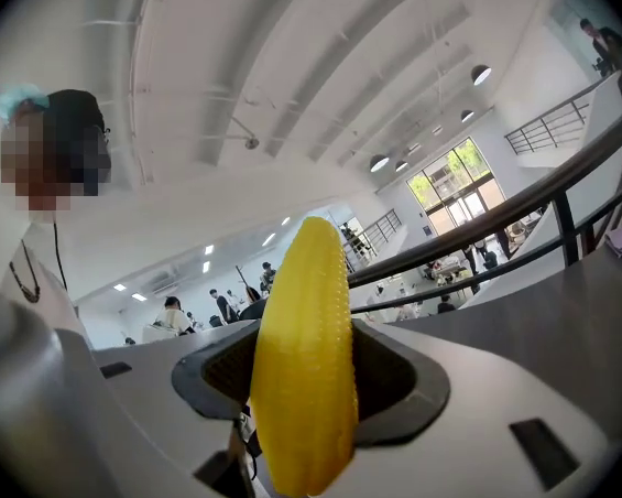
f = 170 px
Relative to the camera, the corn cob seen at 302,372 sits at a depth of 6cm.
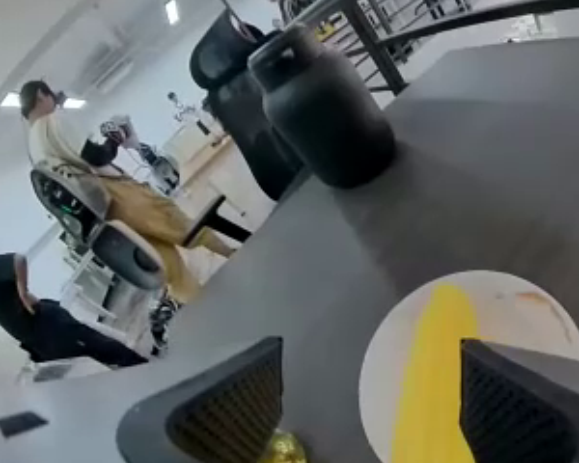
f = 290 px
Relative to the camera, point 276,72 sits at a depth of 32cm.
